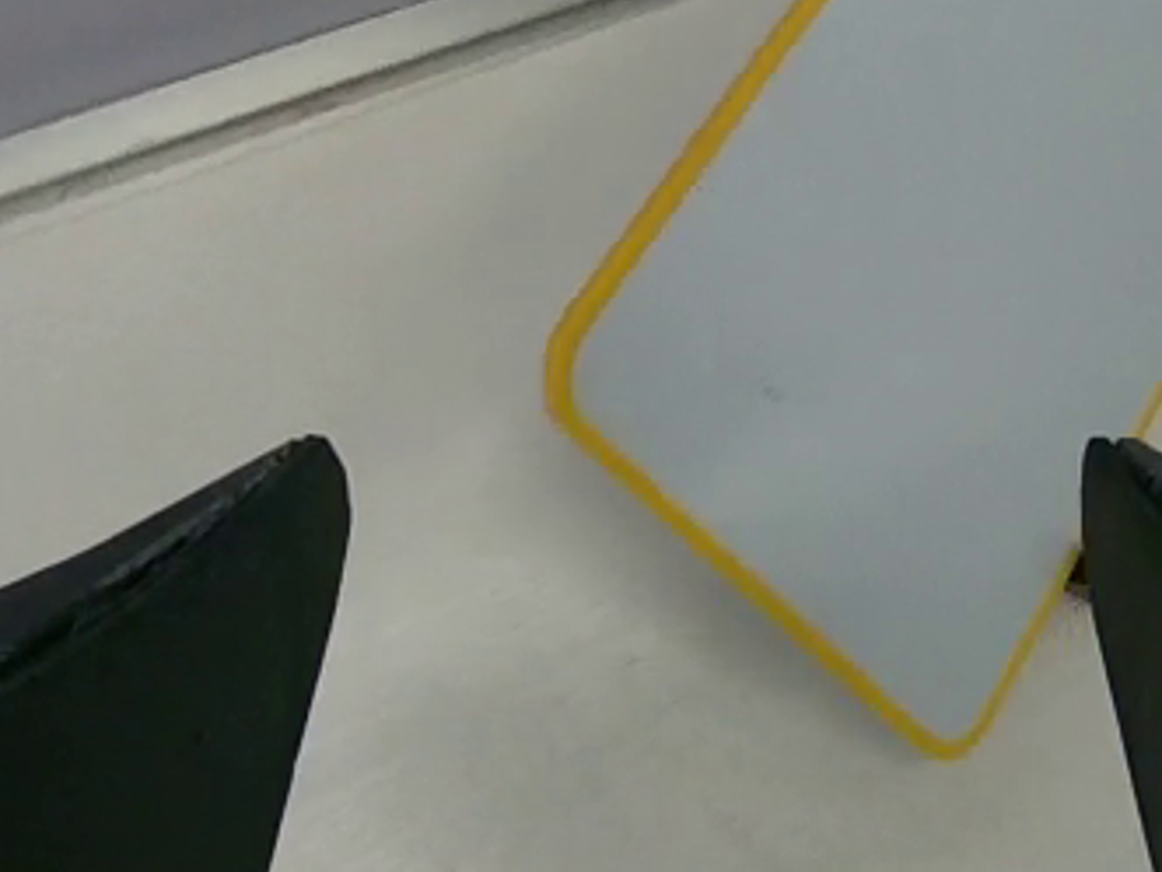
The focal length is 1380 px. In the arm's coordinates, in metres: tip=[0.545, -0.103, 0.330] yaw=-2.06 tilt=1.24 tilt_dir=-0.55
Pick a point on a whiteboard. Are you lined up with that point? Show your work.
Whiteboard: at (964, 302)
Spot straight below the gripper: (592, 693)
Offset right in the picture ≈ 0.099 m
Offset up in the picture ≈ 0.106 m
Picture right, in the arm's axes = (cos(yaw), sin(yaw)) = (cos(-2.06), sin(-2.06)) = (-0.470, -0.883)
Picture up, in the arm's axes = (-sin(yaw), cos(yaw)) = (0.883, -0.470)
Move = offset right · picture right + offset up · picture up = 0.099 · (-0.470, -0.883) + 0.106 · (0.883, -0.470) = (0.047, -0.137) m
Target = tip + move = (0.545, -0.103) + (0.047, -0.137) = (0.592, -0.240) m
Length of the move = √(0.047² + (-0.137)²) = 0.145 m
Lined up (within 0.02 m)? 0.145 ≥ 0.02, so no
